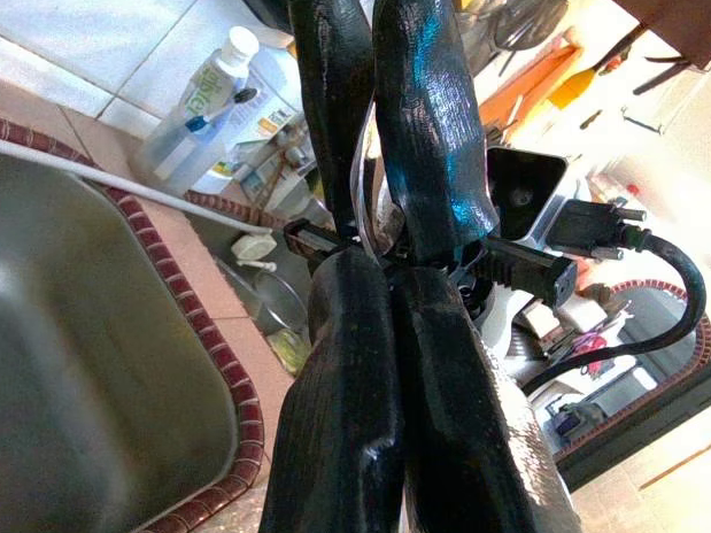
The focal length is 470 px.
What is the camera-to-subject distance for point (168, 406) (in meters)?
0.410

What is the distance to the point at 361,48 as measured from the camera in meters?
0.116

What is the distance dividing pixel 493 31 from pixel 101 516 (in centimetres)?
87.9

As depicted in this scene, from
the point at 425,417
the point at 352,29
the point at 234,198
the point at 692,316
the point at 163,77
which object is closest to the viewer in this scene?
the point at 425,417

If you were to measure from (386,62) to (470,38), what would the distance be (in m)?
0.799

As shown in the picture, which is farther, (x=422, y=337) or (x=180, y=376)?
(x=180, y=376)

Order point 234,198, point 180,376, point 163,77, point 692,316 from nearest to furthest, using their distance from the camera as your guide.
point 692,316 → point 180,376 → point 163,77 → point 234,198

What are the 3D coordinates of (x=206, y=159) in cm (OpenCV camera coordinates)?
(-16.6, -11.9, 50.6)

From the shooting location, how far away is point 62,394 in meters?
0.417

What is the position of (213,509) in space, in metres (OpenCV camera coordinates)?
(-0.090, 0.153, 0.287)

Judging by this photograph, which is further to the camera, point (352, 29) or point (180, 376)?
point (180, 376)

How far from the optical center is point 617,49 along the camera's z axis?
36.25 inches

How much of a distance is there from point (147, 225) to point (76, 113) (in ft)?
0.502

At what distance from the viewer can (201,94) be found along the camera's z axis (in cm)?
45.9

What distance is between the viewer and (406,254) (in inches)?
4.55

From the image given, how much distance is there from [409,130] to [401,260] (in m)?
0.032

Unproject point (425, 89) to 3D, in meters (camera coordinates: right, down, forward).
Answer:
(0.015, -0.037, 0.096)

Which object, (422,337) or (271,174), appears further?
(271,174)

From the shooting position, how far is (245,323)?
18.77 inches

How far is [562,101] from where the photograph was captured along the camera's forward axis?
915 millimetres

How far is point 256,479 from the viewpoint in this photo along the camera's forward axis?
1.081ft

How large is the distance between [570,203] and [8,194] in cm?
43.4

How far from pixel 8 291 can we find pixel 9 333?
1.62 inches
